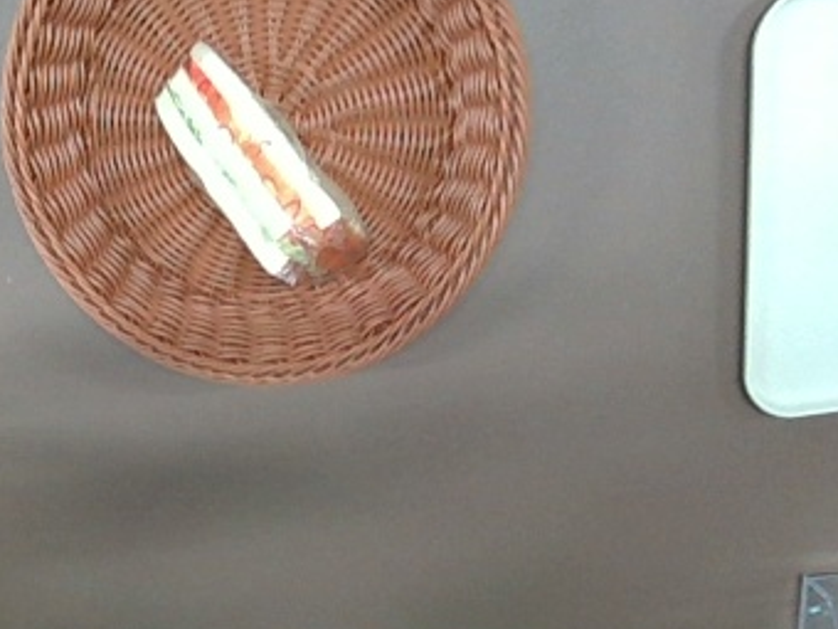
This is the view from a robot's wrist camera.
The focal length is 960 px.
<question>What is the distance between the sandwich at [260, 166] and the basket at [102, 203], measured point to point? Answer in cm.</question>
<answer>~13.4 cm</answer>
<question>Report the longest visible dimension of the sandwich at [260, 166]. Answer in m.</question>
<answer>~0.145 m</answer>
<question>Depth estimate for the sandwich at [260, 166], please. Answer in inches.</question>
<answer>~19.7 in</answer>
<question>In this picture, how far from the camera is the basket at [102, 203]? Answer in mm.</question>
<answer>~591 mm</answer>
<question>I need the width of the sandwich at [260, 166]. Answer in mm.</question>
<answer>~54 mm</answer>
